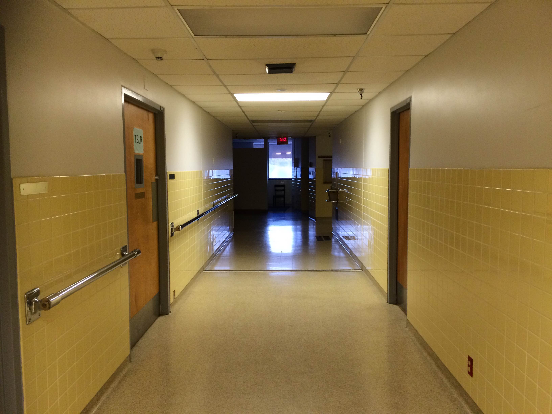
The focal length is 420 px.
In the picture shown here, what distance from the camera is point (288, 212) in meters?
15.6

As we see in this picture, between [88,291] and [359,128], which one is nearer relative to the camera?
[88,291]

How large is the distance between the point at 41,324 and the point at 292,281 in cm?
412

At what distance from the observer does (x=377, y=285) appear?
18.5 ft

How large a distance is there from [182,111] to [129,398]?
140 inches

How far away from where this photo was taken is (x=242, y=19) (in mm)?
2910

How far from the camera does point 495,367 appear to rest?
242 cm

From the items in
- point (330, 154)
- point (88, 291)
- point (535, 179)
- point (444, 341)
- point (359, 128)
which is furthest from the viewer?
point (330, 154)

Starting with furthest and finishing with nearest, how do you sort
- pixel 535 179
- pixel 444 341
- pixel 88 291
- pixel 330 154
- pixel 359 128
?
pixel 330 154 → pixel 359 128 → pixel 444 341 → pixel 88 291 → pixel 535 179

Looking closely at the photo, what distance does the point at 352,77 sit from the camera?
4.48m

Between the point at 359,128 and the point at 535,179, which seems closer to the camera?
the point at 535,179

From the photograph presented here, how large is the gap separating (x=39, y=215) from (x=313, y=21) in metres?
2.15

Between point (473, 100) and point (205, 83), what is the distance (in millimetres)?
2933

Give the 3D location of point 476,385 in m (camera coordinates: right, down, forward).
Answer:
(1.28, 1.14, 2.67)

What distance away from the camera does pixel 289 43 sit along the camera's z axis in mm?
3230

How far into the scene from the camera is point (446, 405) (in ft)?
9.30

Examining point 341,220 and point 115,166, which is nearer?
point 115,166

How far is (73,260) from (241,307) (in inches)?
105

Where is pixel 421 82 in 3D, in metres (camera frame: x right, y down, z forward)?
(1.32, -1.13, 3.79)

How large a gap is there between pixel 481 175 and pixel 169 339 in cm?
307

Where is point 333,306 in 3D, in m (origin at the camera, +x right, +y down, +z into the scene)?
(0.68, 1.17, 4.92)

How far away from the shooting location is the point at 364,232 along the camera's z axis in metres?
6.56

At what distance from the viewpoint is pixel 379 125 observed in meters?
5.46
